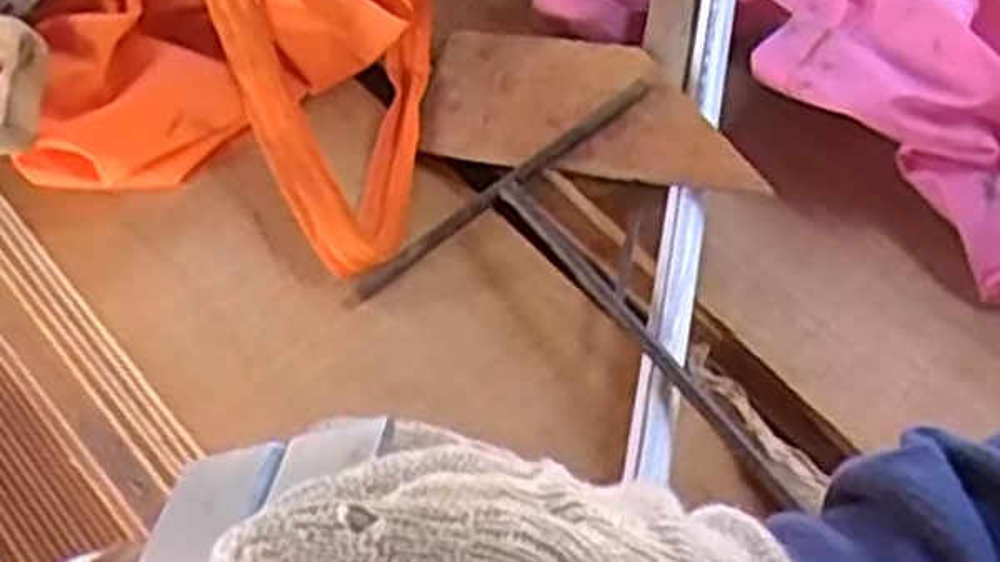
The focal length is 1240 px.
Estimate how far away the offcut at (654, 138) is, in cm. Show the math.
Opposite edges: (418, 144), (772, 191)
Physical span: about 19.0 cm
Span in the image = sqrt((772 - 418)^2 + (191 - 144)^2) = 357 px
Depth = focal length * physical span / span in the image = 1240 * 19.0 / 357 = 66.0 cm
